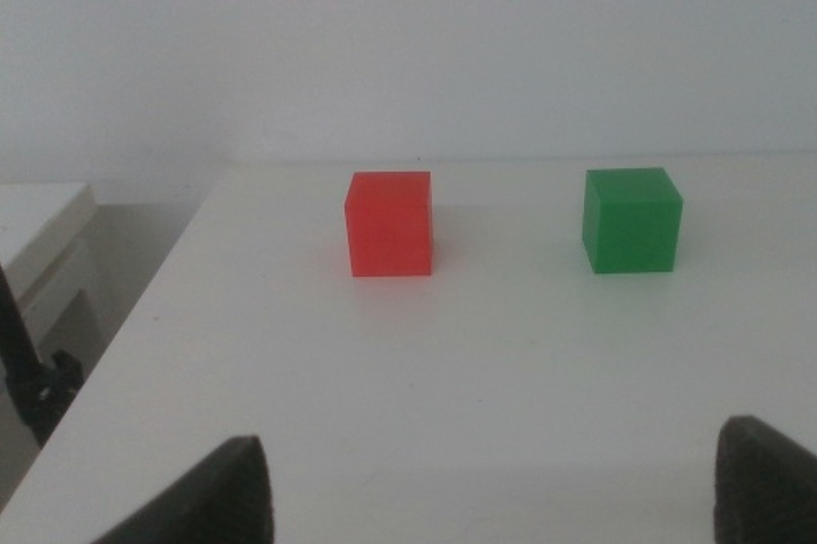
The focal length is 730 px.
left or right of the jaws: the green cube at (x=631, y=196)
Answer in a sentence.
In this image, the green cube at (x=631, y=196) sits on the gripper's right.
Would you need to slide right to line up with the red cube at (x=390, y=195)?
No.
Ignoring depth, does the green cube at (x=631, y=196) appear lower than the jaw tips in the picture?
No.
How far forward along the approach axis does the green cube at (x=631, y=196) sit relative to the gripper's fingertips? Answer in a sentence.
Only counting the approach direction, the green cube at (x=631, y=196) is forward of the fingertip plane by 0.34 meters.
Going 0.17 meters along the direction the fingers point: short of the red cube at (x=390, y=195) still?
Yes.
